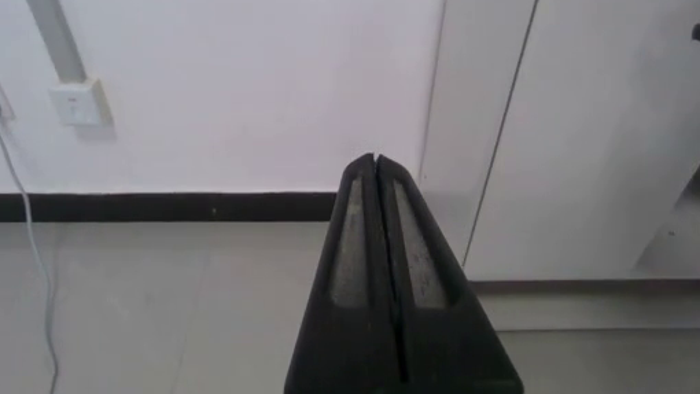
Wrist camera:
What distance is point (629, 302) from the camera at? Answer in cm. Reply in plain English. The distance from the camera to point (629, 302) is 66.7 cm.
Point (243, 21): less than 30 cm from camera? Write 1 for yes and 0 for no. 0
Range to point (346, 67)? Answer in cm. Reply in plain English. Along the camera's viewing axis, point (346, 67) is 57.5 cm out.
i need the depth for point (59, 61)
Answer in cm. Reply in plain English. Seen from the camera, point (59, 61) lies at a depth of 52.8 cm.
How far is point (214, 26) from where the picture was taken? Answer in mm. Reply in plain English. Point (214, 26) sits 532 mm from the camera.
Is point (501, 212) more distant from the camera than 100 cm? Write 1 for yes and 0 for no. 0
